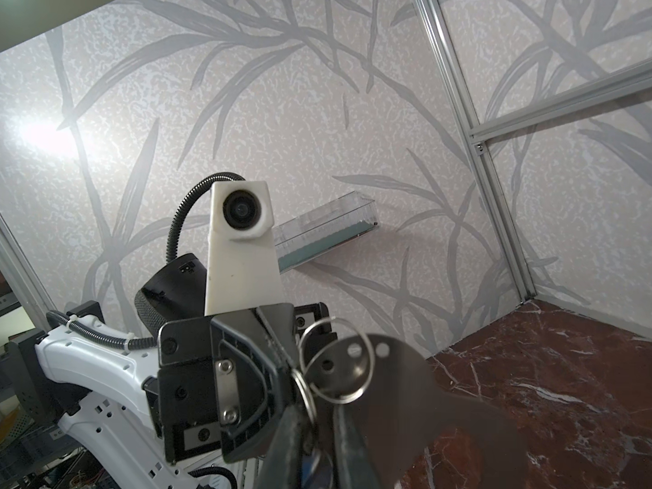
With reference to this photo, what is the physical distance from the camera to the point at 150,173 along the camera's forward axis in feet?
2.14

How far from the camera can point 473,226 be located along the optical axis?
0.78 m

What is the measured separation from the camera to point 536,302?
0.73 meters

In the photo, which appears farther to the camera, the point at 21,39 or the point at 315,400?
the point at 21,39

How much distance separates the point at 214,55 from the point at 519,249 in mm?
823

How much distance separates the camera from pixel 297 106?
687mm

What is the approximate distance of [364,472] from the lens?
2.60 inches

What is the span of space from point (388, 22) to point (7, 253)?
0.94 metres

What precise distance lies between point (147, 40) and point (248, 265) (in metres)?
0.69

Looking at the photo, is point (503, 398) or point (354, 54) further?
point (354, 54)

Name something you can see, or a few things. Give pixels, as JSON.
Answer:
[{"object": "split ring", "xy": [337, 367]}]

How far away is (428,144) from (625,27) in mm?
360

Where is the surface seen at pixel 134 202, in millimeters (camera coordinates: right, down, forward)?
(-420, -86, 654)

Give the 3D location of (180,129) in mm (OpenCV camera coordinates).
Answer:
(-318, -234, 652)

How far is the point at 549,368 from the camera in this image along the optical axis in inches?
21.75

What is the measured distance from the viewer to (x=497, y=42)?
1.948 ft

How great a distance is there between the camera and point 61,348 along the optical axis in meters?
0.32
